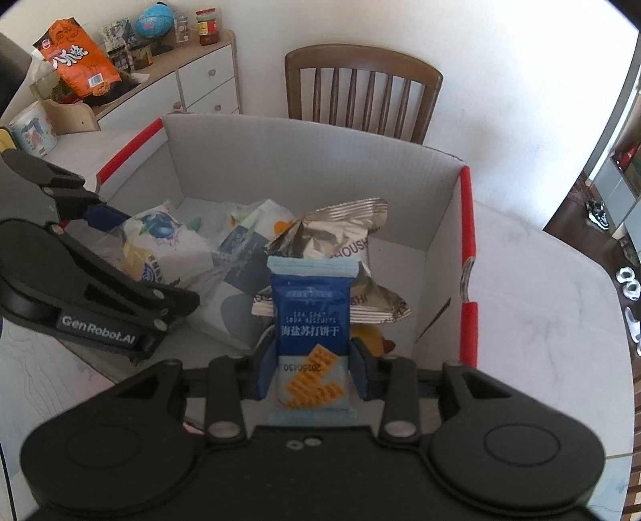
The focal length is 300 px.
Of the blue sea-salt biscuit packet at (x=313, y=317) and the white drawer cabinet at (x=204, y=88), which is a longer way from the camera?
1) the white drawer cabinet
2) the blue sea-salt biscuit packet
1

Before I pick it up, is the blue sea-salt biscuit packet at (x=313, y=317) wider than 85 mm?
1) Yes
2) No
2

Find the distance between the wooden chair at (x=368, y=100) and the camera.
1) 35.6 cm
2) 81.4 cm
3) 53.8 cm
2

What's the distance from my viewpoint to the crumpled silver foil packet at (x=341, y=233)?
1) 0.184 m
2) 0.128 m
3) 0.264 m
1

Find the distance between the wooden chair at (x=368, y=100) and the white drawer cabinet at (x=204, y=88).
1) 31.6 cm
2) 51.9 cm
2

